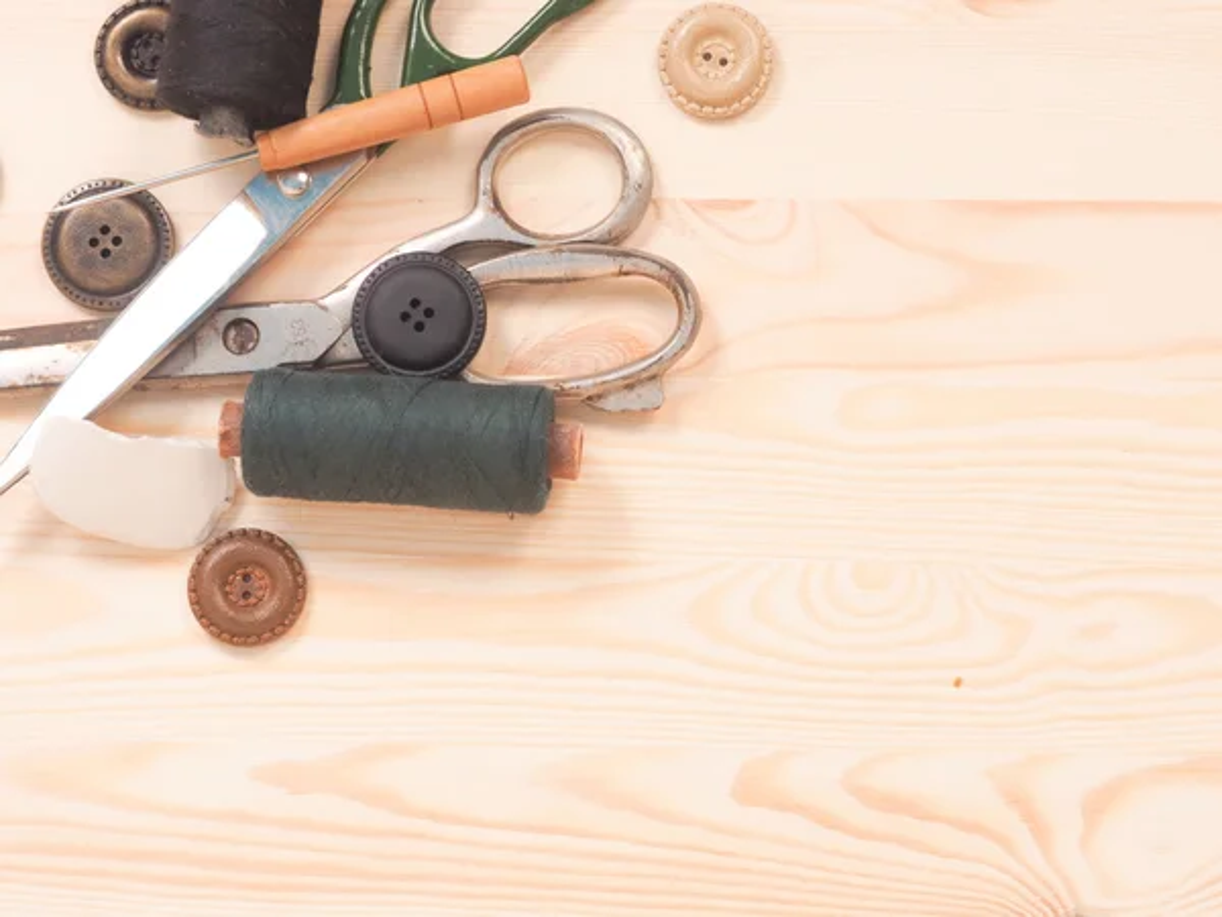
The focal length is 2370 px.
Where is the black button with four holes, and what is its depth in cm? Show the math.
Position in the image: (420, 316)
Edges: (353, 316), (485, 316)
Size in the image = 485 − 353 = 132 px
True size ≈ 2.8 cm
Distance from the camera = focal length × true size / size in the image = 2370 × 2.8 / 132 = 50.3 cm
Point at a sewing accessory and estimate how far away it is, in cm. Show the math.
Position in the image: (369, 123)
Edges: (56, 208), (524, 78)
Size in the image = √((524 − 56)² + (208 − 78)²) = 486 px
True size ≈ 10.2 cm
Distance from the camera = focal length × true size / size in the image = 2370 × 10.2 / 486 = 49.7 cm
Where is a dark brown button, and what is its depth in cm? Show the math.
Position in the image: (106, 247)
Edges: (51, 280), (163, 210)
Size in the image = √((163 − 51)² + (280 − 210)²) = 132 px
True size ≈ 2.9 cm
Distance from the camera = focal length × true size / size in the image = 2370 × 2.9 / 132 = 52.1 cm
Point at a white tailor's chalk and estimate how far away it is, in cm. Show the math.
Position in the image: (131, 483)
Edges: (31, 463), (229, 506)
Size in the image = √((229 − 31)² + (506 − 463)²) = 203 px
True size ≈ 4.4 cm
Distance from the camera = focal length × true size / size in the image = 2370 × 4.4 / 203 = 51.4 cm
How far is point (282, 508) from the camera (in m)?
0.522
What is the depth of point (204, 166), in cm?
51.0
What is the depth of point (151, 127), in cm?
52.5
